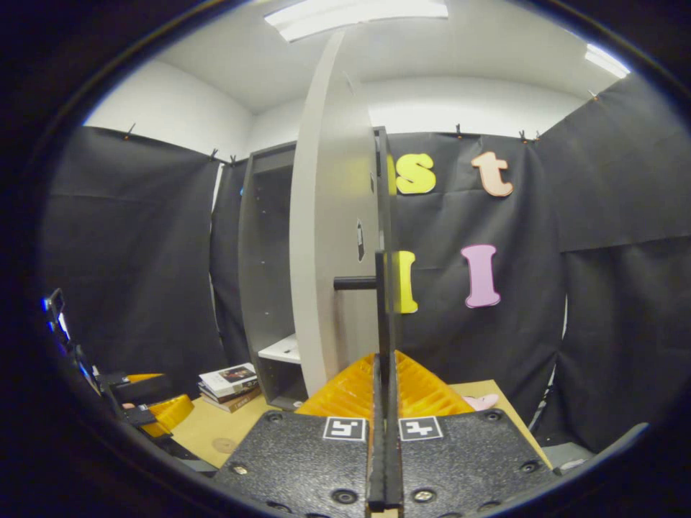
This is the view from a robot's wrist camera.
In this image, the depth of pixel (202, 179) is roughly 39.0 in.
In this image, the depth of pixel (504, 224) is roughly 31.3 in.
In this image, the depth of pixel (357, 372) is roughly 4.5 in.
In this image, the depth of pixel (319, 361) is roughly 4.4 in.
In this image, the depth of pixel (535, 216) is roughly 29.3 in.
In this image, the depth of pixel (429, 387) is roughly 3.4 in.
